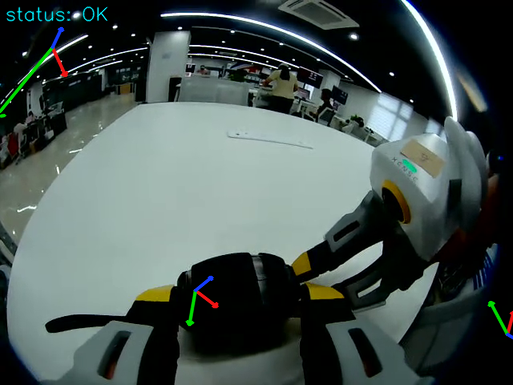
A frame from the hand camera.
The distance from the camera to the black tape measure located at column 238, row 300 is 75 mm.
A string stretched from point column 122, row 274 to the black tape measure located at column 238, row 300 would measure 145 mm.
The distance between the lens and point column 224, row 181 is 276 mm.
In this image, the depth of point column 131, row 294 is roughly 123 mm.
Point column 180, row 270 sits 157 mm from the camera.
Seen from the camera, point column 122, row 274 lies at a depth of 134 mm.
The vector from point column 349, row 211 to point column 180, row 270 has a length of 292 mm.
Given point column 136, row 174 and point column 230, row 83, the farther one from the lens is point column 230, row 83.
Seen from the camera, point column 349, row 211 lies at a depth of 279 mm.
